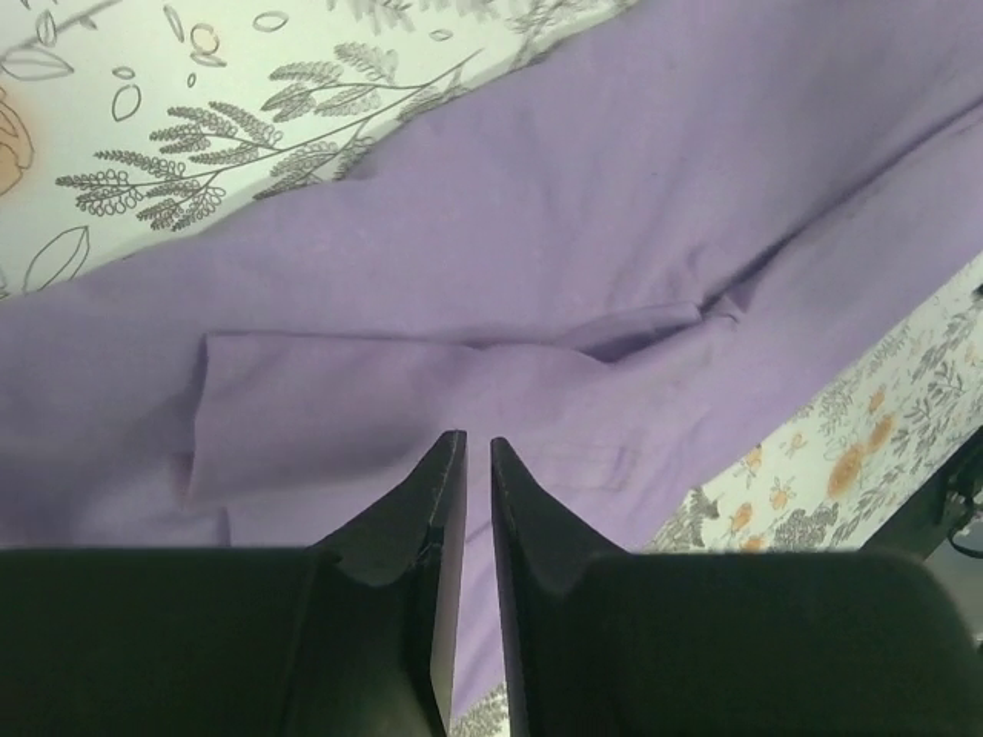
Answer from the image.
(1) The distance from the gripper fingertips to the lavender cloth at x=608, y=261 is what in mm? A rough figure will do. Say it as you would aloud.
Solution: One hundred eight millimetres
